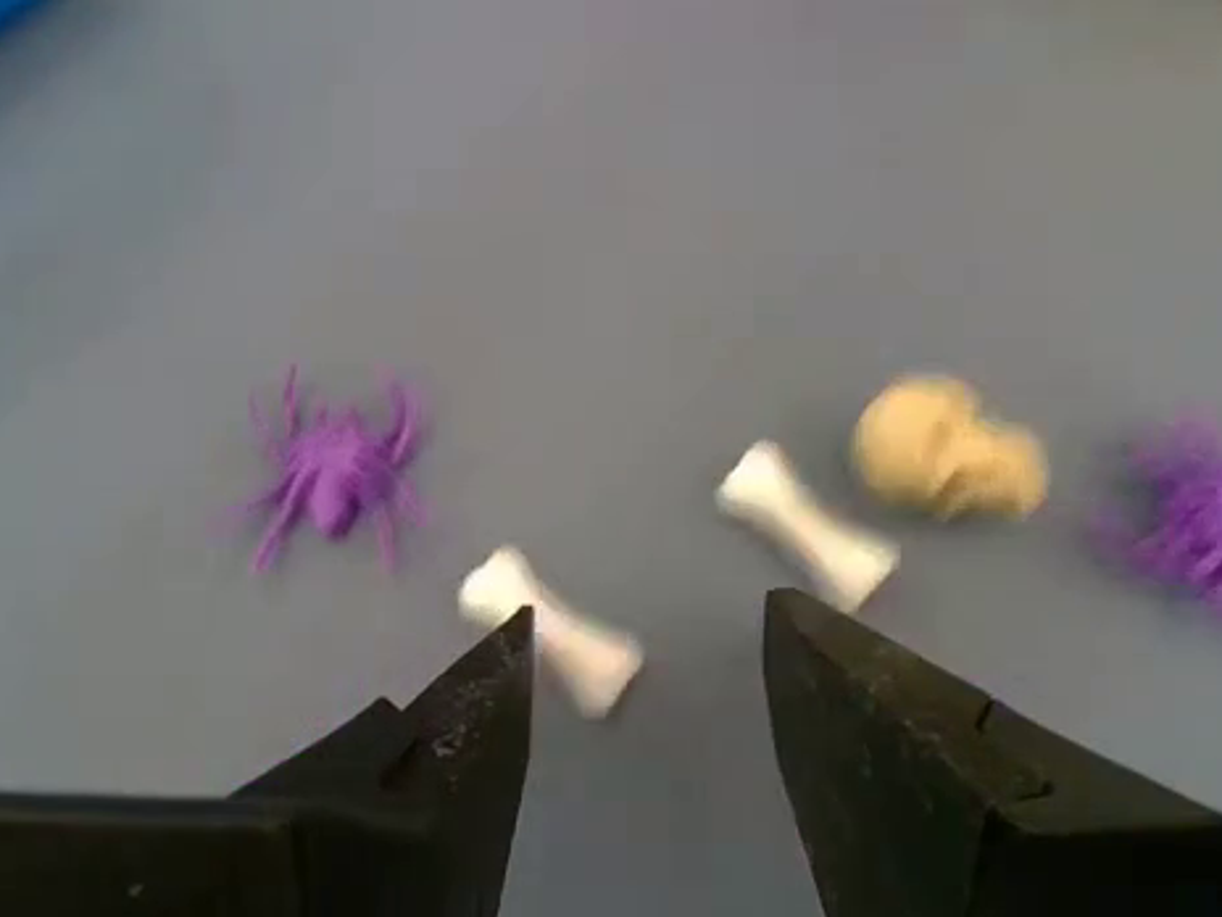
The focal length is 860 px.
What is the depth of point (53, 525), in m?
0.12
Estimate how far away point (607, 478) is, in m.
0.12
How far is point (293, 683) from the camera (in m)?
0.11
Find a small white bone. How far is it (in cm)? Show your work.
Location: (591, 654)
Edge pixels: (475, 569), (625, 689)
Size in the image = √((625 − 475)² + (689 − 569)²) = 192 px
Physical size ≈ 2.5 cm
Distance from the camera = focal length × physical size / size in the image = 860 × 2.5 / 192 = 11.2 cm
